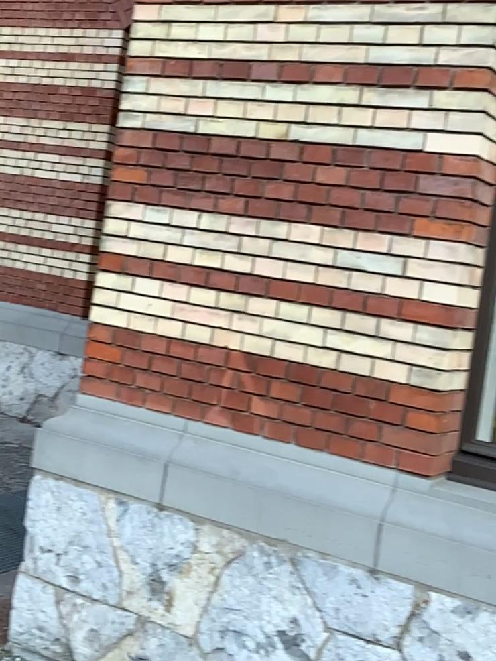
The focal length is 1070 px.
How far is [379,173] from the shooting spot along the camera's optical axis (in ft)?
11.8

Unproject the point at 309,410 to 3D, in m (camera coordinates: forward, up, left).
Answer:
(3.73, -0.27, -0.21)

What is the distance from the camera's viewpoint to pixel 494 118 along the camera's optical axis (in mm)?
3438

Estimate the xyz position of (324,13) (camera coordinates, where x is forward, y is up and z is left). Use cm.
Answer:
(369, 111, -27)

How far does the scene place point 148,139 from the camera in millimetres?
4069

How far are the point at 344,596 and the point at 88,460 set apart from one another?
1.09 m

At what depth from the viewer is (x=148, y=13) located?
409 centimetres

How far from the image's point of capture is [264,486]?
3687mm

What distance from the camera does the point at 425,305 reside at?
3540mm

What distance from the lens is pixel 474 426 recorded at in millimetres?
3664

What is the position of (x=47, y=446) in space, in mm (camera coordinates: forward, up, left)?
(4125, -443, 772)

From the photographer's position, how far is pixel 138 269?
13.3 ft

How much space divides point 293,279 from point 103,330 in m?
0.84

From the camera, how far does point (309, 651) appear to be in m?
3.60

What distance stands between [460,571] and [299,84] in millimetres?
1711
